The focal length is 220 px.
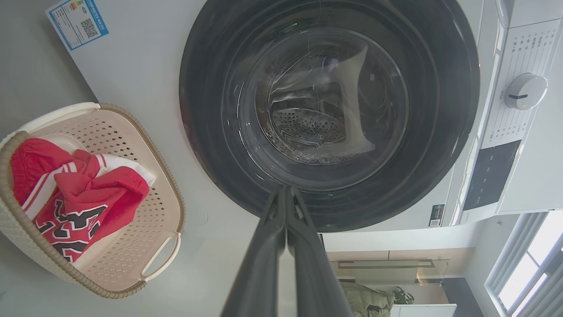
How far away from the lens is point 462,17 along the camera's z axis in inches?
10.56

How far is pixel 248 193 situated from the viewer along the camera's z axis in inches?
17.49

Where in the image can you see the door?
(211, 145)

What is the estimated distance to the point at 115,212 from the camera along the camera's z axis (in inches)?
14.75
